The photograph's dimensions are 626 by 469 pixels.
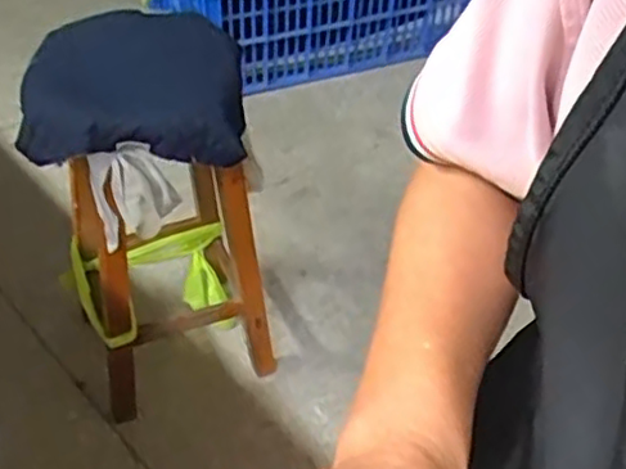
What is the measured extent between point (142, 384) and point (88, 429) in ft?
0.378

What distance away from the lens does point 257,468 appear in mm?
1338

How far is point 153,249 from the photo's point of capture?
54.36 inches

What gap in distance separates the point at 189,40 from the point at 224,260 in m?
0.545

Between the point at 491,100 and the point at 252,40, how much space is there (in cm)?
161.4

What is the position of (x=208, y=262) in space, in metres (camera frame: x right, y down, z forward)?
(-0.196, 0.053, 1.476)

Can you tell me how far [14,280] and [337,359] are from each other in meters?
0.764

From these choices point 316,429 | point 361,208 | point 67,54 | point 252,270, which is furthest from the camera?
point 361,208

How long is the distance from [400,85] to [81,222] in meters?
1.138

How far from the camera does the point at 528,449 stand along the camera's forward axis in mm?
311

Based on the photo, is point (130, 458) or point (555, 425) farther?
point (130, 458)

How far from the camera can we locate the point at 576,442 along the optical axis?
0.253m

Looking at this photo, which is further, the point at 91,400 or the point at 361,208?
the point at 361,208

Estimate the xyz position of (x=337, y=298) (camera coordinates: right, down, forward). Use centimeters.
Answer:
(4.9, 13.0, 158.8)

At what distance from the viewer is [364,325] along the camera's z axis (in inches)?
62.62

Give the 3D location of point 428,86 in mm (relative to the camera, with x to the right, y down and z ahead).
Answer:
(55, -70, 376)

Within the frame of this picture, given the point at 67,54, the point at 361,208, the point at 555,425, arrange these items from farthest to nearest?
the point at 361,208 → the point at 67,54 → the point at 555,425

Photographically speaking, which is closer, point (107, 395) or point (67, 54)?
point (67, 54)

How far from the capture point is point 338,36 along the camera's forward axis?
79.53 inches

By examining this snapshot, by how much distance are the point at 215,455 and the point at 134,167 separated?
0.570m

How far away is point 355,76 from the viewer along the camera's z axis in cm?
210.4

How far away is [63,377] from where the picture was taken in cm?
142.7

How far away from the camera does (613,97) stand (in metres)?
0.233
